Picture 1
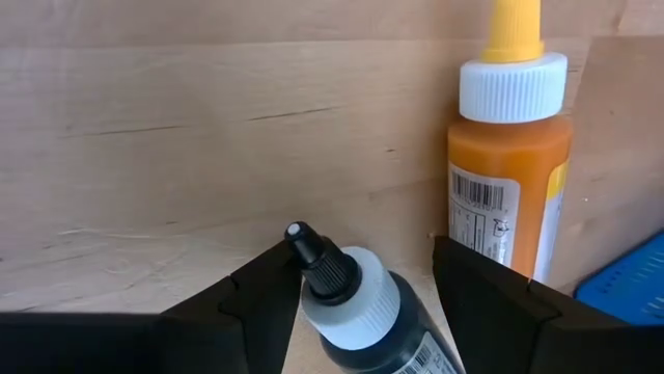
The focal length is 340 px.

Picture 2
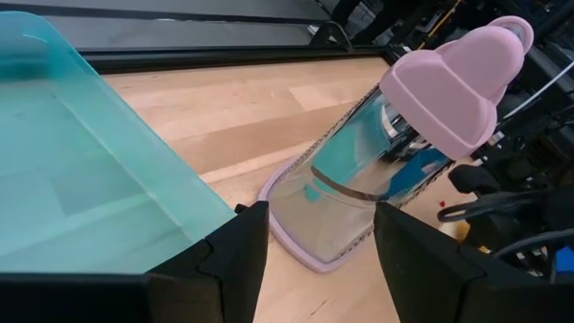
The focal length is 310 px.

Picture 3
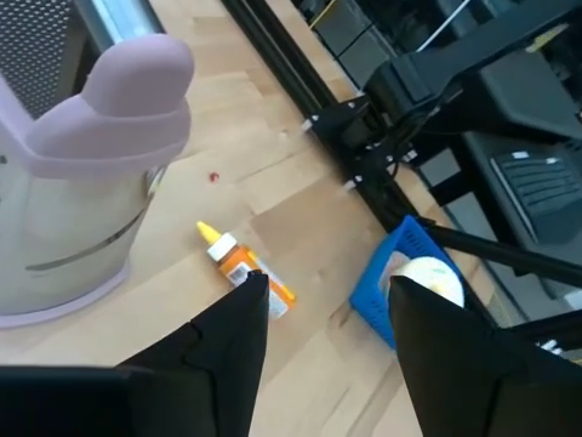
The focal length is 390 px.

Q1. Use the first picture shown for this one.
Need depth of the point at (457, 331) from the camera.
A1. roughly 88 mm

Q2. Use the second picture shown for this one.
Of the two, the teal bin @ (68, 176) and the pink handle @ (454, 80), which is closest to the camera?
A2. the pink handle

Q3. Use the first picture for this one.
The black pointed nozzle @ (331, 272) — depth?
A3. roughly 82 mm

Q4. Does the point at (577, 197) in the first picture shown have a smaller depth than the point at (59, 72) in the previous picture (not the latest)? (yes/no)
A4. yes

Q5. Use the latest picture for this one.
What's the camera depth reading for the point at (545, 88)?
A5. roughly 976 mm

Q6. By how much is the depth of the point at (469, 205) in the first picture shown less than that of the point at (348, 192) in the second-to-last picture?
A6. 143 mm

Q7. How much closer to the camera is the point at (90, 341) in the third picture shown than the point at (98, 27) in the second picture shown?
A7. 1268 mm

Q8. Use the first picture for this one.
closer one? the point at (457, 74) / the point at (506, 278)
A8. the point at (506, 278)

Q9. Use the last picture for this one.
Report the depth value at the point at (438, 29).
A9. roughly 817 mm

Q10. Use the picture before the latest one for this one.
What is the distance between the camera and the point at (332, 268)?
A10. roughly 315 mm

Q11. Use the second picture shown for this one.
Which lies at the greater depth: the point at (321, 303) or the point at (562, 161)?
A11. the point at (562, 161)

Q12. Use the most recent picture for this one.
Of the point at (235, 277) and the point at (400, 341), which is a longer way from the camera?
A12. the point at (235, 277)

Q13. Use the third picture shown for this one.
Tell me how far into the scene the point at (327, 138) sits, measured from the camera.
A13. roughly 572 mm

